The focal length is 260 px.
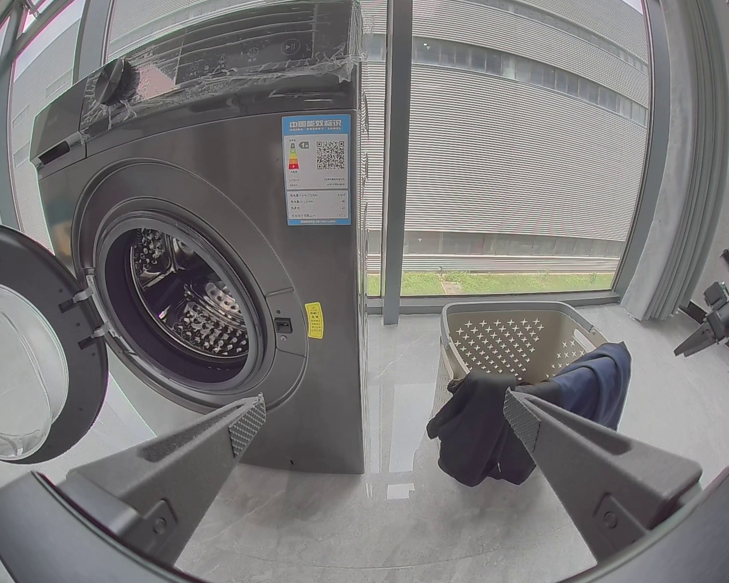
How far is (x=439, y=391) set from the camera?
615mm

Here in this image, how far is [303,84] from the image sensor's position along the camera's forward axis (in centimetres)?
18.8

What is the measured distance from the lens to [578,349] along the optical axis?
512mm

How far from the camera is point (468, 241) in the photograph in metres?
1.094

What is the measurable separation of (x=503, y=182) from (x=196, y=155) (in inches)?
43.95

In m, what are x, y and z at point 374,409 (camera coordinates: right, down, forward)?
(0.028, 0.357, 0.736)

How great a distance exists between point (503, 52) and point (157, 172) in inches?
48.08

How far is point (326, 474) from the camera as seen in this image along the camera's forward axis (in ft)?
1.842

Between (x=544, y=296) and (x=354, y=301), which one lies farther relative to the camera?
(x=544, y=296)

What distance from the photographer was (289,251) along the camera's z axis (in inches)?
10.85

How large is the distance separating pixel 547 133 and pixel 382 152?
2.511 feet

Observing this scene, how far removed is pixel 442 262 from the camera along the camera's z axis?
1144mm

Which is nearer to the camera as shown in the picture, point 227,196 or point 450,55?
point 227,196

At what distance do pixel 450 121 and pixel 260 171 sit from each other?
0.925m

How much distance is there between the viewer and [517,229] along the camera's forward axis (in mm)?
1057

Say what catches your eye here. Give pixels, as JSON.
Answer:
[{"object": "drum", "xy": [187, 297]}]

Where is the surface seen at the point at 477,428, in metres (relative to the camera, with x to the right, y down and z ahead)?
(0.184, 0.231, 0.376)

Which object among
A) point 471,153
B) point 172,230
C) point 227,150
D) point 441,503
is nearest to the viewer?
point 227,150
